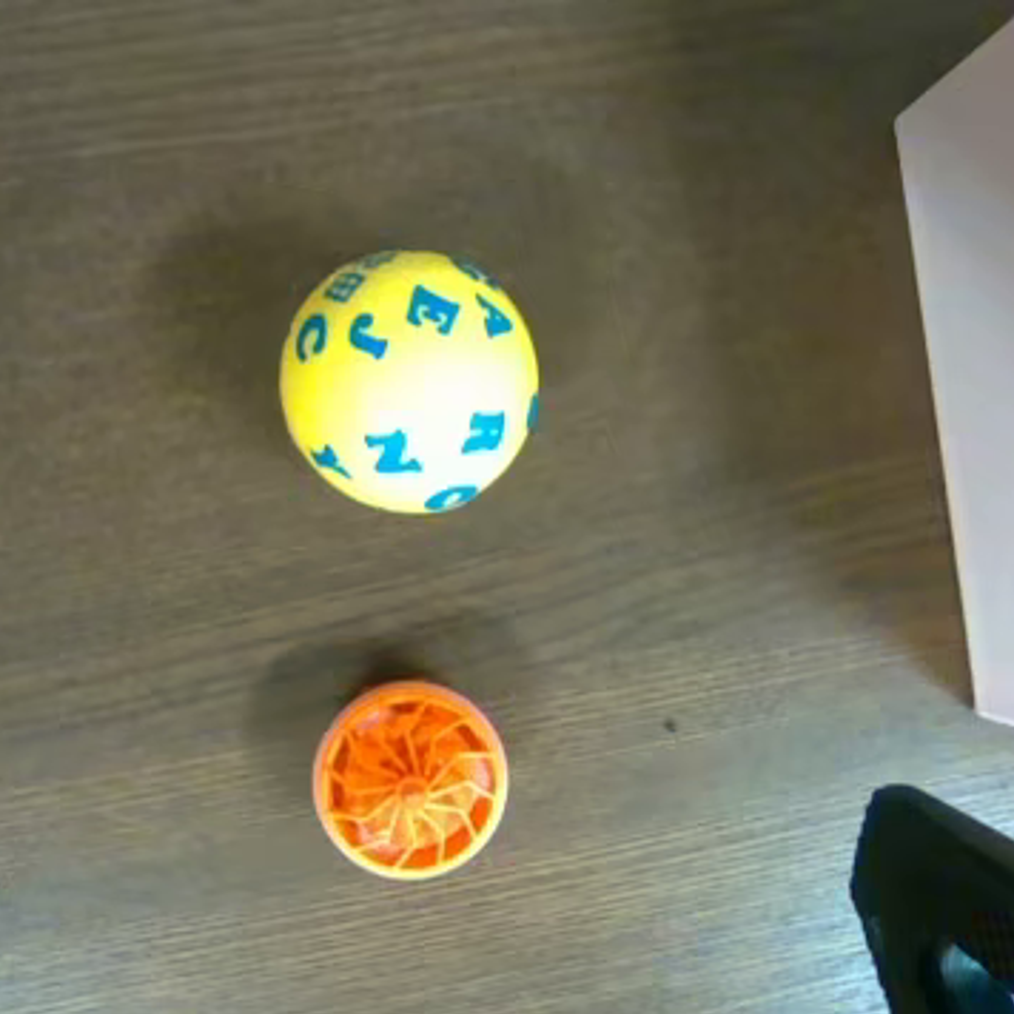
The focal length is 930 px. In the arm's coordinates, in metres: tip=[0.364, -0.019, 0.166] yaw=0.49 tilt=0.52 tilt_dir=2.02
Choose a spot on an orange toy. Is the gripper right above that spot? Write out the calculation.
Orange toy: at (408, 779)
Spot straight below the gripper: (410, 678)
Offset right in the image ≈ 0.000 m
Offset up in the image ≈ -0.025 m
Image right, in the arm's axes = (cos(yaw), sin(yaw)) = (cos(0.49), sin(0.49)) = (0.882, 0.471)
Image up, in the arm's axes = (-sin(yaw), cos(yaw)) = (-0.471, 0.882)
Move = offset right * image right + offset up * image up = 0.000 * (0.882, 0.471) + (-0.025) * (-0.471, 0.882) = (0.012, -0.022) m
Target = tip + move = (0.364, -0.019) + (0.012, -0.022) = (0.376, -0.041) m
Length of the move = sqrt(0.012^2 + (-0.022)^2) = 0.025 m
Lined up (within 0.02 m)? 0.025 >= 0.02, so no
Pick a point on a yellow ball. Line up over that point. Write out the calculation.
Yellow ball: at (408, 366)
Spot straight below the gripper: (410, 678)
Offset right in the image ≈ -0.001 m
Offset up in the image ≈ 0.075 m
Image right, in the arm's axes = (cos(yaw), sin(yaw)) = (cos(0.49), sin(0.49)) = (0.882, 0.471)
Image up, in the arm's axes = (-sin(yaw), cos(yaw)) = (-0.471, 0.882)
Move = offset right * image right + offset up * image up = -0.001 * (0.882, 0.471) + 0.075 * (-0.471, 0.882) = (-0.036, 0.066) m
Target = tip + move = (0.364, -0.019) + (-0.036, 0.066) = (0.328, 0.047) m
Length of the move = sqrt((-0.036)^2 + 0.066^2) = 0.075 m
Lined up already (within 0.02 m)? 0.075 >= 0.02, so no
